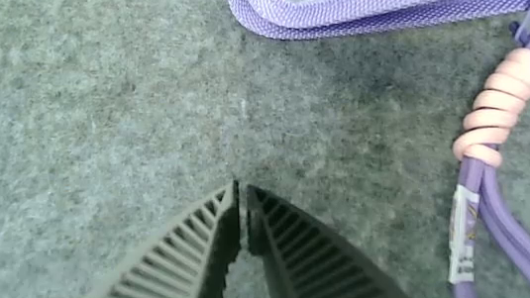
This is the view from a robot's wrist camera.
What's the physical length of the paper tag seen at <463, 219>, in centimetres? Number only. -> 3
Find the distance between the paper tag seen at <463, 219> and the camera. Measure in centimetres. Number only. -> 15
